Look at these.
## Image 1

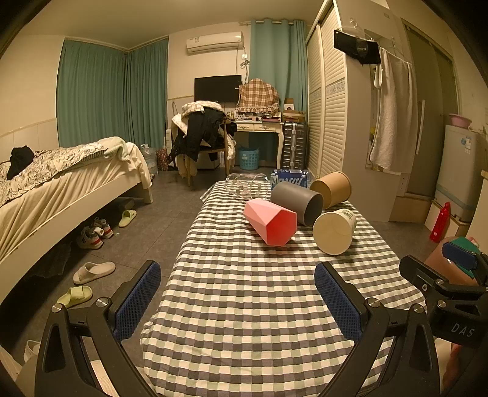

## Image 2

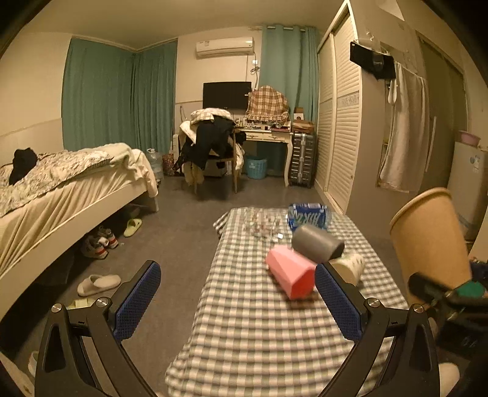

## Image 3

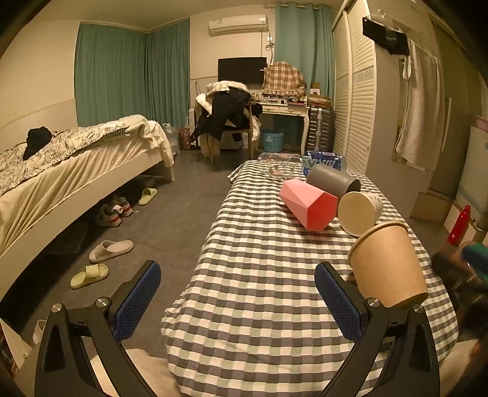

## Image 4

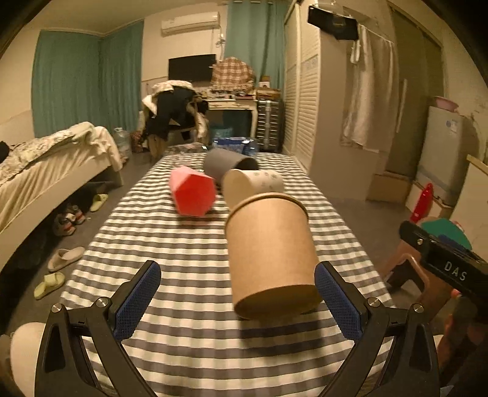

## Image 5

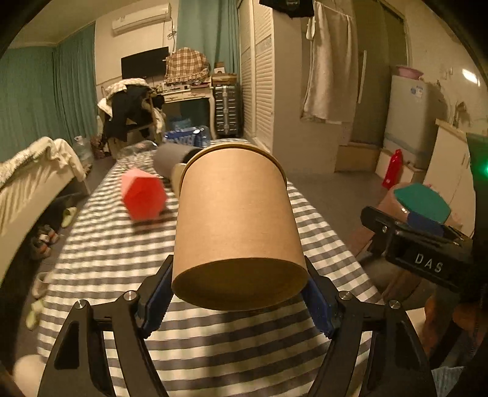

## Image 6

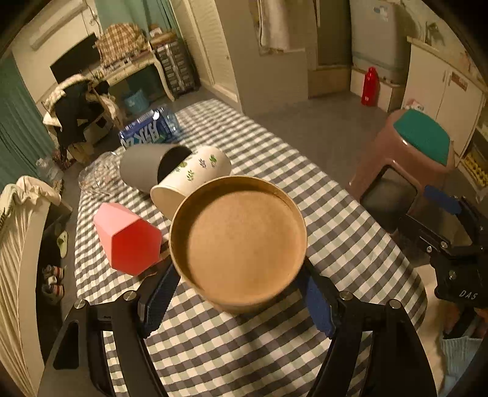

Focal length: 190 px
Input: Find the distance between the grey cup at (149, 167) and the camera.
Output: 194 millimeters
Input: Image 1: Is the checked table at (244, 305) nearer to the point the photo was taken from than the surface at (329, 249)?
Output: yes
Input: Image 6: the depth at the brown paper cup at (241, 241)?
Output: 101 millimeters
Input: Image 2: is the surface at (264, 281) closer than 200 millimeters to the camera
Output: no
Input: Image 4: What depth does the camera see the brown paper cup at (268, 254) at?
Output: 127 millimeters
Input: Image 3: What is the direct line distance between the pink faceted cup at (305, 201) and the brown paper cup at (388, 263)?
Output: 151 millimeters
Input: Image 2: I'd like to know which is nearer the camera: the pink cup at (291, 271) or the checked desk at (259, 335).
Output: the checked desk
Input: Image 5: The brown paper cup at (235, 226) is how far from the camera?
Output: 75 millimeters
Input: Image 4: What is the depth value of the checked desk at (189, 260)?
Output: 210 millimeters
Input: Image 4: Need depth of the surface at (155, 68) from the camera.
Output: 2169 millimeters
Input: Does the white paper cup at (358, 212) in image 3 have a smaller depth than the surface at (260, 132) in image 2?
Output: yes
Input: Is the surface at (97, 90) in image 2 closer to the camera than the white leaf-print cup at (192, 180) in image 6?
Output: no
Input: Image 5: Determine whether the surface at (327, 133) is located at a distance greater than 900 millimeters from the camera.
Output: yes
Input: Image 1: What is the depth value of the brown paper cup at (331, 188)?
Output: 396 millimeters
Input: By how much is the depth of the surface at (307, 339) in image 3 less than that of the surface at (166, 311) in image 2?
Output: 610 millimeters
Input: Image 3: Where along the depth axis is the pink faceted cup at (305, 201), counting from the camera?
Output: 262 millimeters
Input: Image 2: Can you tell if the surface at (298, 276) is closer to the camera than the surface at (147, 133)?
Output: yes
